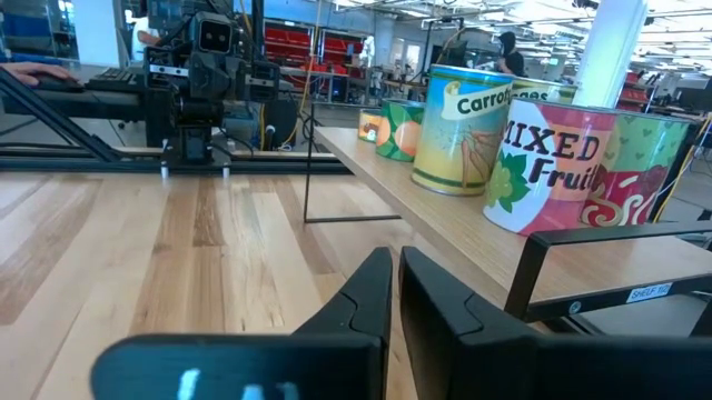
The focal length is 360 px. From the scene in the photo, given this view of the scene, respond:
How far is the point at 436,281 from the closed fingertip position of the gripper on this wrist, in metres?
0.03

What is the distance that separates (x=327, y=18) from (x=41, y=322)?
431.7 centimetres

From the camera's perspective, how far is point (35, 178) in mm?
576

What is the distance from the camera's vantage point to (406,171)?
35.1 cm

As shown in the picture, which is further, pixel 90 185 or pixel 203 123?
pixel 203 123

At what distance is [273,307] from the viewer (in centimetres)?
36.3

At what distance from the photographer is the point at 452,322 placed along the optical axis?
6.2cm

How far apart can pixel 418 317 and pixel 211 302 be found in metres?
0.33

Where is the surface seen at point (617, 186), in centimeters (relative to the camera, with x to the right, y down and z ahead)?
(18.5, -1.2, 25.8)

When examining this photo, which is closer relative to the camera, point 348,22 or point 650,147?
point 650,147

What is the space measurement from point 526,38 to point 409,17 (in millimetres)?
1329

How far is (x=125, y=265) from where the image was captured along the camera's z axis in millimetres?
397

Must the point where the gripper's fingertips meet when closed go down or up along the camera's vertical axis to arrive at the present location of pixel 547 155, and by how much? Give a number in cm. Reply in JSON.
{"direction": "up", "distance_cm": 4.8}

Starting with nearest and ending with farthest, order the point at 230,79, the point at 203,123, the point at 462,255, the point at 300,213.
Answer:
the point at 462,255 < the point at 230,79 < the point at 300,213 < the point at 203,123

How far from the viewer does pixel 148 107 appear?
1.05 m

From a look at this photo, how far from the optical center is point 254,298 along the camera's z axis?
37.3 centimetres

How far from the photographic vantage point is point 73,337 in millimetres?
296

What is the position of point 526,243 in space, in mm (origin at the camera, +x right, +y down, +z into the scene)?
(72, 18, 156)

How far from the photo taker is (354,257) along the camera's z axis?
47.4 centimetres

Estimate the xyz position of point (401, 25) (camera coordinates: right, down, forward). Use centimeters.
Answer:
(44.5, -202.3, 406.5)

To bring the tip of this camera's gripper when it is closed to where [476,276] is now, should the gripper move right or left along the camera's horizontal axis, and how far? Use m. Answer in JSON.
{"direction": "right", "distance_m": 0.052}

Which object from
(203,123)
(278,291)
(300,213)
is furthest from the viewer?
(203,123)

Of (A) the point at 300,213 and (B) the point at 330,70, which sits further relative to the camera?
(B) the point at 330,70

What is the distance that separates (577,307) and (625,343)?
0.549ft

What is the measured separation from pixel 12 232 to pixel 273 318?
35.0cm

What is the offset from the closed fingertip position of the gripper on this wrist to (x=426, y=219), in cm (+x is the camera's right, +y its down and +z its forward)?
(3.4, -0.7, 13.8)

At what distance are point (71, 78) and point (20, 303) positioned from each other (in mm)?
961
